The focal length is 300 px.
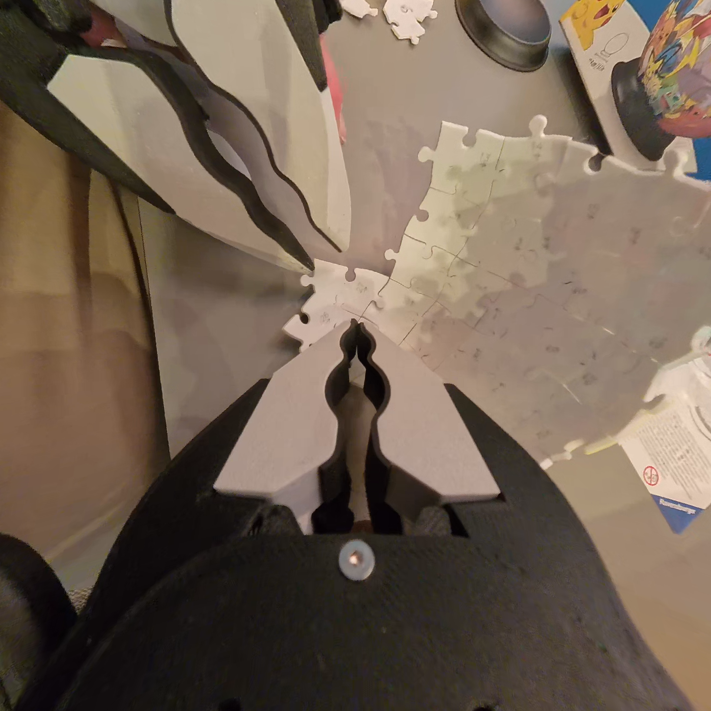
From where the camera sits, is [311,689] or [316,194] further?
[316,194]

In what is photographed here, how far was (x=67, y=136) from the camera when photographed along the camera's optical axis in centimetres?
9.1

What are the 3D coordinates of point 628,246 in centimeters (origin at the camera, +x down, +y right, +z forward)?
(-3.3, 8.3, 9.1)

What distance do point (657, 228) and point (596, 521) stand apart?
16.8 centimetres

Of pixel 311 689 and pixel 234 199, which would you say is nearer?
pixel 311 689

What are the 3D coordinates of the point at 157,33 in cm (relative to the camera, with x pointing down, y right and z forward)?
(-10.2, -6.3, 9.4)

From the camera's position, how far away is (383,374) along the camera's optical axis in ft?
0.324

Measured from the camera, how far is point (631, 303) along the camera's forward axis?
8.9cm

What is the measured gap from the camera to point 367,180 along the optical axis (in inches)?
6.99

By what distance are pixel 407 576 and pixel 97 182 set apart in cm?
21.7

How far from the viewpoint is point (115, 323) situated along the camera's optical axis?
0.141 meters

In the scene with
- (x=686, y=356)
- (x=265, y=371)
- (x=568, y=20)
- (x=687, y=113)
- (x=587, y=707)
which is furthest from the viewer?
(x=568, y=20)

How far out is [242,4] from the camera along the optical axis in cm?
7.6

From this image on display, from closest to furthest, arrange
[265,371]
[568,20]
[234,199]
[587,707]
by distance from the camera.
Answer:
[587,707] → [234,199] → [265,371] → [568,20]

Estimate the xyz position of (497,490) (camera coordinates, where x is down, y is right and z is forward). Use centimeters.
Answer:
(2.9, 3.1, 6.5)

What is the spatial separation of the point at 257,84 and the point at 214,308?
8.6 centimetres

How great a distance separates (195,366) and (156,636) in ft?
0.345

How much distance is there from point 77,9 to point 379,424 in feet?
0.441

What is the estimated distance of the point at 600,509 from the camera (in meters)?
0.174

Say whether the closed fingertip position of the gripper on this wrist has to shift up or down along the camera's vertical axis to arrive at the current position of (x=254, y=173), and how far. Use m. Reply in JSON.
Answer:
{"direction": "up", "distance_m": 0.082}

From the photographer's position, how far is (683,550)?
0.185 metres

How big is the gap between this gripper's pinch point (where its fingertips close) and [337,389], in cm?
5.5

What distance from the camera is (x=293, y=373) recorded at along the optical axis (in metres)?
0.098

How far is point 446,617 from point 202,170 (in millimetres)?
132

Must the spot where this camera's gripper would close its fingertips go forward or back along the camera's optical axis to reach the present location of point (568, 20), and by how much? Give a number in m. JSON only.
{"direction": "forward", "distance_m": 0.091}

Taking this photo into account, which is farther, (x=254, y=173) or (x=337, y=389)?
(x=254, y=173)

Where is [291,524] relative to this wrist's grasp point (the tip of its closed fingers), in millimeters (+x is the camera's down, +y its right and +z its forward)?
(47, -13, -95)
